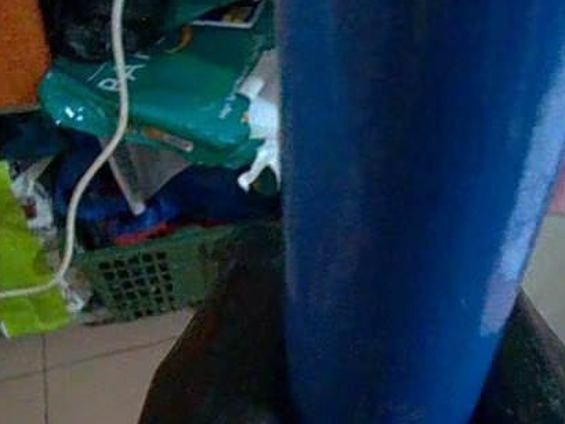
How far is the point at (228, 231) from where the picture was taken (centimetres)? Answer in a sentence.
Looking through the camera, the point at (228, 231) is about 73.0 centimetres away.

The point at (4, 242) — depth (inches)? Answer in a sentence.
The distance between the lens and the point at (4, 242) is 27.4 inches.

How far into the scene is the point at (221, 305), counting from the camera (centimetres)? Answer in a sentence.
The z-distance from the camera to the point at (221, 305) is 6.6 centimetres.

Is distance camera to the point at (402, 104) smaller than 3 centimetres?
no

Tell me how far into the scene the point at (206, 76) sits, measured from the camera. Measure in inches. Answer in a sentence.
The camera is separated from the point at (206, 76) by 20.0 inches.

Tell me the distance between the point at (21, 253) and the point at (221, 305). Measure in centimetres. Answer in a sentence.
The direct distance between the point at (21, 253) and the point at (221, 305) works out to 72.3 centimetres.

